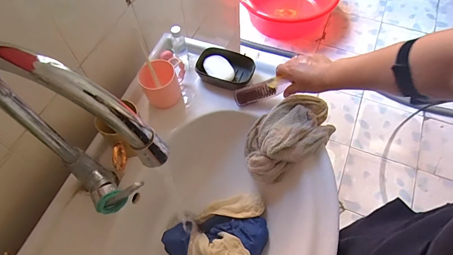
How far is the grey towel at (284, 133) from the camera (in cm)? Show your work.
Edge pixels: (247, 166), (327, 104)
Actual span ≈ 21.1 cm
Apparent span = √((327 - 247)² + (166 - 104)²) = 101 px
Focal length ≈ 310 px
Distance = focal length · actual span / apparent span = 310 · 21.1 / 101 = 64.8 cm
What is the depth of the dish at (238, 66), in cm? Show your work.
Edge pixels: (197, 59), (251, 77)
Actual span ≈ 13.3 cm
Apparent span = √((251 - 197)² + (77 - 59)²) = 57 px
Distance = focal length · actual span / apparent span = 310 · 13.3 / 57 = 72.3 cm
